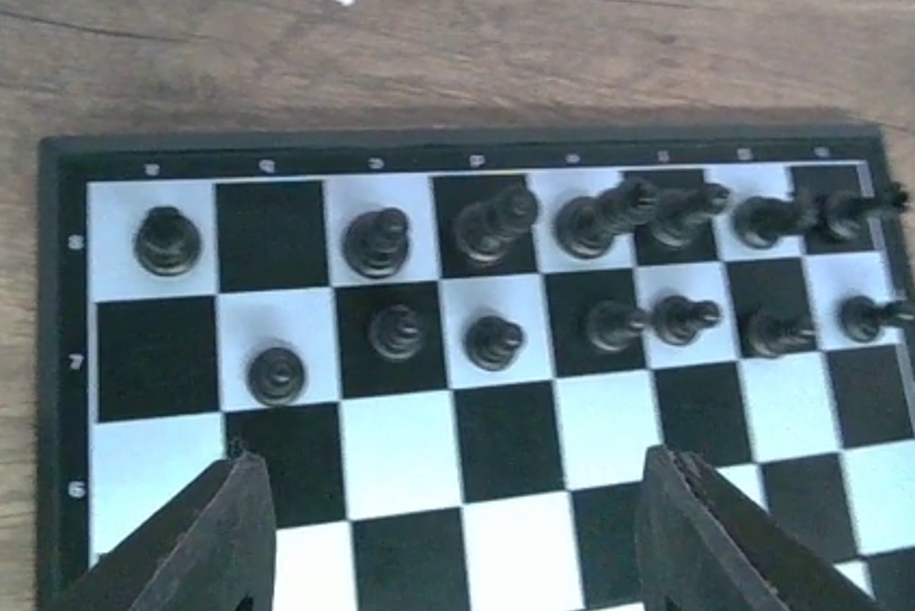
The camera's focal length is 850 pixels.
Projected onto the approach axis, the distance from the fingertips to the board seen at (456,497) comes to 11 cm.
